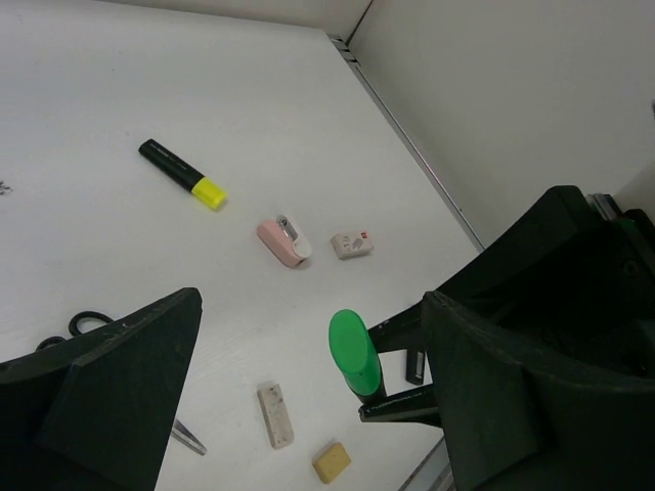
Can you see the yellow highlighter? Yes or no?
=> Yes.
depth from camera for pixel 80,26
Roughly is fine.
=> 19 inches.
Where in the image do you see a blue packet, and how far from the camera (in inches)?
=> I can't tell, because I don't see any blue packet.
What's the depth of pixel 112,236 in this frame? Roughly is fine.
=> 15 inches.
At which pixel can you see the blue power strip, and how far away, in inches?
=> This photo doesn't show any blue power strip.
which is deeper the pink-white correction tape or pixel 533,457
=> The pink-white correction tape.
